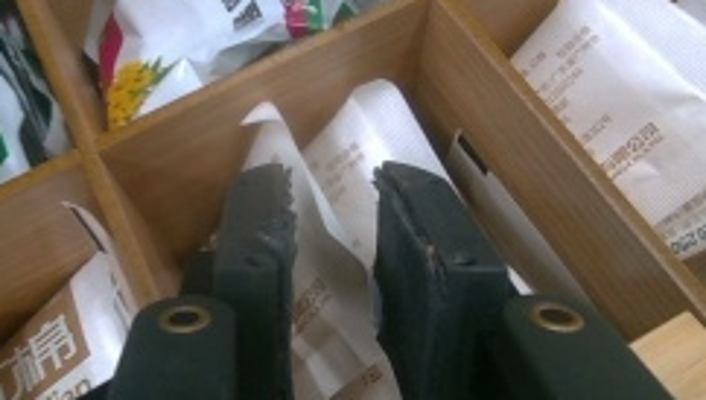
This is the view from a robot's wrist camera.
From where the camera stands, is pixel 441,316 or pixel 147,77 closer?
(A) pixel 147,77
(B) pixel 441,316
B
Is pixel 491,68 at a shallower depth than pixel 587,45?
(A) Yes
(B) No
A
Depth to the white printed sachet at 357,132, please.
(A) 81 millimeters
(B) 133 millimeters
B
